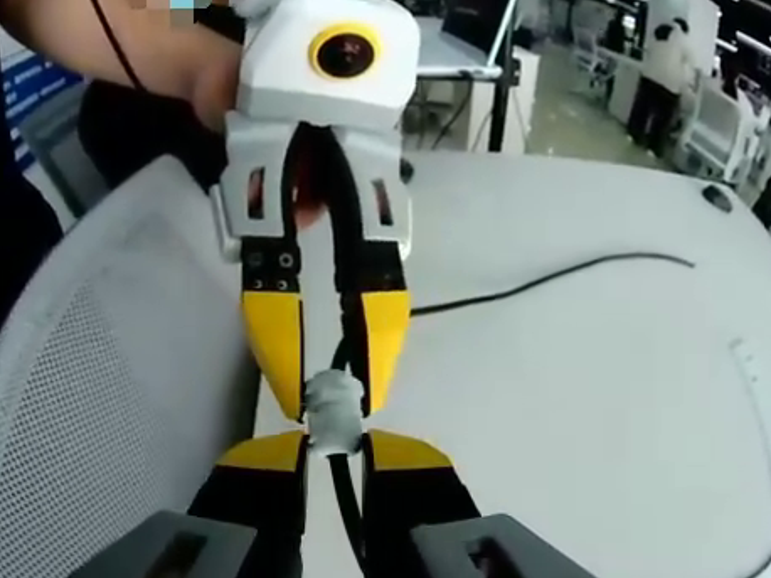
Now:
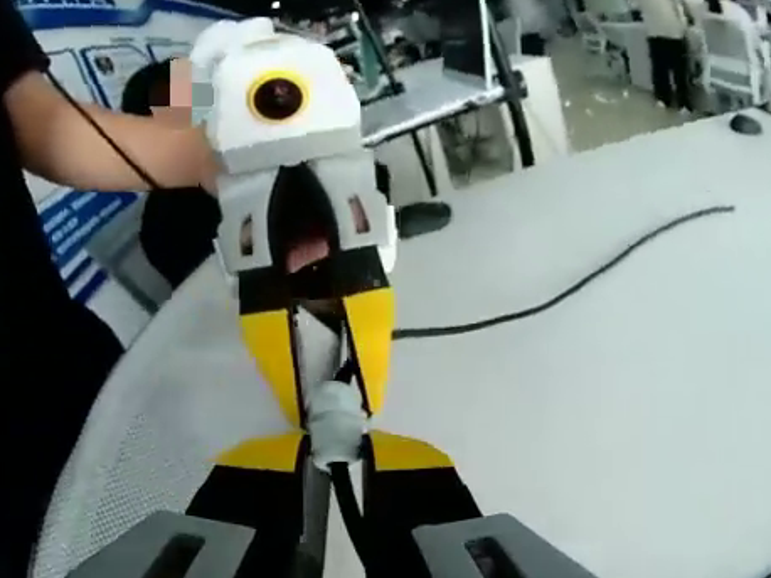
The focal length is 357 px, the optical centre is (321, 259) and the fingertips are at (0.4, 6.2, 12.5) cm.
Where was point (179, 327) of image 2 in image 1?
[115, 234]
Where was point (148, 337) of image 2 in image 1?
[80, 239]
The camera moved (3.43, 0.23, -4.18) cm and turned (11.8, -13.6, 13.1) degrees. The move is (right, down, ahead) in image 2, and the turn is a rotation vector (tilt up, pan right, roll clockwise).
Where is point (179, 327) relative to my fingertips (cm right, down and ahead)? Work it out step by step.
Same point in image 1: (115, 234)
Lens distortion: too large to triangulate
Depth: about 29.8 cm
Right of the camera: about -12.8 cm
Down from the camera: about 6.1 cm
From the fingertips = (right, down, depth) - fingertips = (-12.8, 6.1, 29.8) - (0.4, 6.2, 12.5) = (-13.2, -0.1, 17.3) cm
If I closed now, would that point be between the fingertips? no
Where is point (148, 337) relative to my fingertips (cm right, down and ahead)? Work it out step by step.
Same point in image 1: (80, 239)
Lens distortion: too large to triangulate
Depth: about 27.3 cm
Right of the camera: about -14.7 cm
Down from the camera: about 6.6 cm
From the fingertips = (right, down, depth) - fingertips = (-14.7, 6.6, 27.3) - (0.4, 6.2, 12.5) = (-15.1, 0.4, 14.8) cm
If I closed now, would that point be between the fingertips? no
